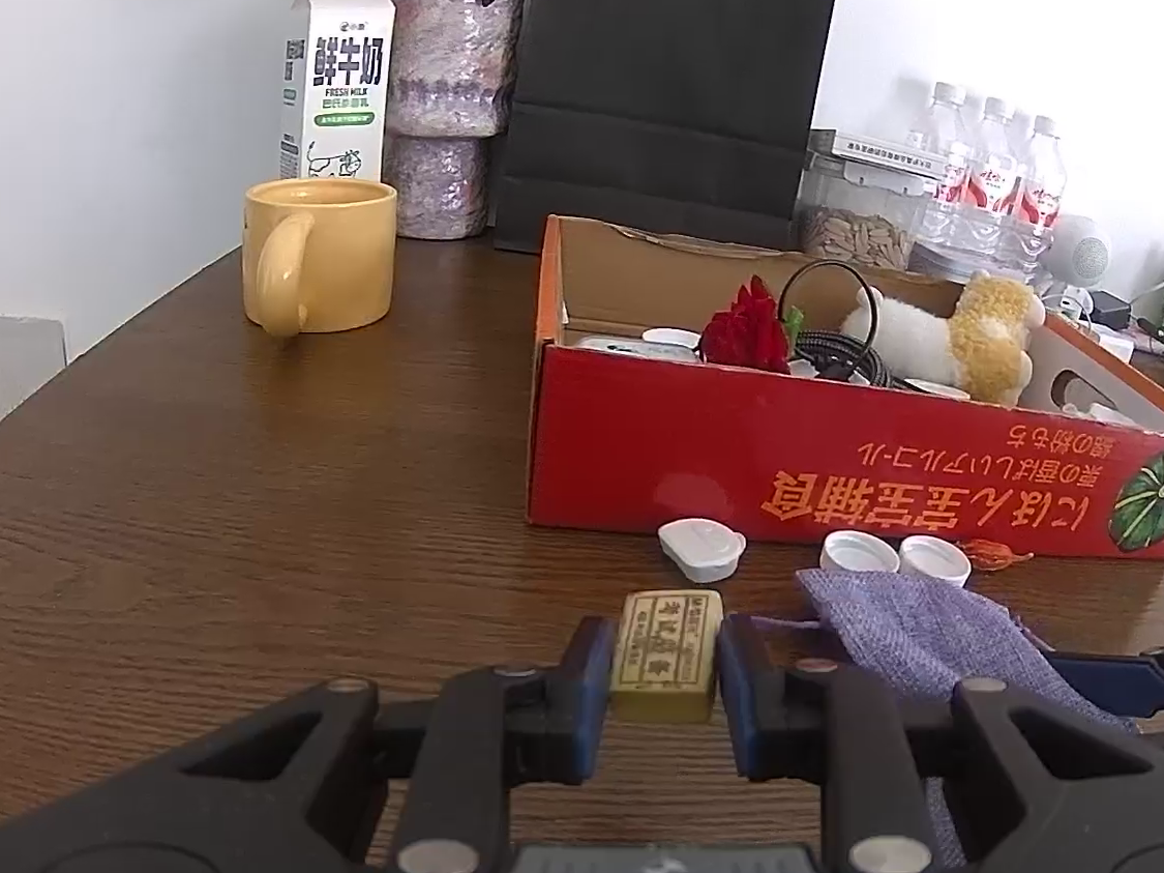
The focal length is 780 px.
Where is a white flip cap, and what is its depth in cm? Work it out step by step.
Pixel: (702, 547)
Endpoints: (658, 529), (736, 568)
Apparent size = sqrt((736 - 658)**2 + (568 - 529)**2) = 87 px
Real size ~ 3.1 cm
Depth = focal length * real size / apparent size = 780 * 3.1 / 87 = 27.8 cm
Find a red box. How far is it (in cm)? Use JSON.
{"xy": [836, 477], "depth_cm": 28.2}
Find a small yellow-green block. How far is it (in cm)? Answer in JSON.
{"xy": [665, 653], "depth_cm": 13.6}
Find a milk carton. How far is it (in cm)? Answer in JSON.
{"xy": [337, 67], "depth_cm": 50.4}
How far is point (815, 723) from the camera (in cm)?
9.4
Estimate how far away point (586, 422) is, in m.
0.26
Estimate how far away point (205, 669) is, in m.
0.19
